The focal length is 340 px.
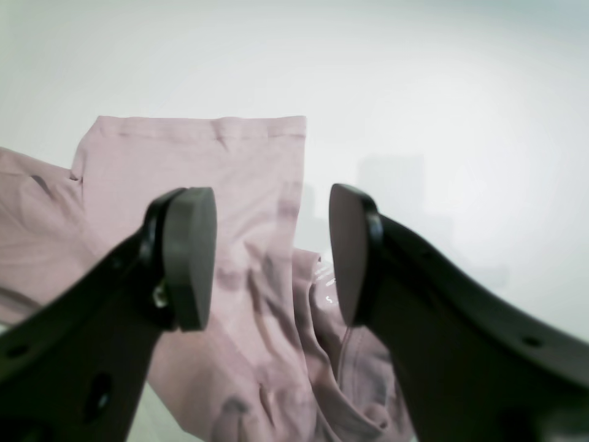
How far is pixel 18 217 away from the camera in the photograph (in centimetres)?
22.4

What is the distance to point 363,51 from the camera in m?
0.259

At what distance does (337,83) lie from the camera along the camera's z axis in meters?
0.254

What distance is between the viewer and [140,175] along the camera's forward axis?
0.788ft

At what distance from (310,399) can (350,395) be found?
0.084ft

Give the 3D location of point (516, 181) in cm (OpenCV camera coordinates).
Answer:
(15.8, -2.8, 25.3)

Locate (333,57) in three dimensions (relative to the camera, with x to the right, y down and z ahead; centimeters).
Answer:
(2.9, -12.3, 25.6)

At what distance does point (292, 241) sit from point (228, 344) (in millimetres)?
81

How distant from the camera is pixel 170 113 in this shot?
0.242 m

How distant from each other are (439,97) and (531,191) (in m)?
0.093

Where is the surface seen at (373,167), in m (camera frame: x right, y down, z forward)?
(0.056, -0.038, 0.247)

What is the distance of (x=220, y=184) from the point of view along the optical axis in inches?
9.45

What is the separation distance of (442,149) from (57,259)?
0.937 feet

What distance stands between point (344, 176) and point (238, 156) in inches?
3.06

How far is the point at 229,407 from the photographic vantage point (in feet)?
0.681

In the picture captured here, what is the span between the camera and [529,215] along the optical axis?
0.250m

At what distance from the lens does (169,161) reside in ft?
0.796

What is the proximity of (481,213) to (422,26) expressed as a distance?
0.490ft
